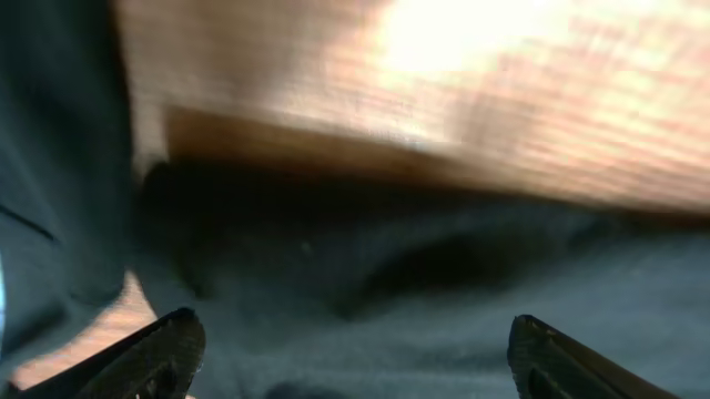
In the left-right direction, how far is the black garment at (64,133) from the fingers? left 7.9 cm
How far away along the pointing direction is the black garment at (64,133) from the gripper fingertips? 2.5 cm
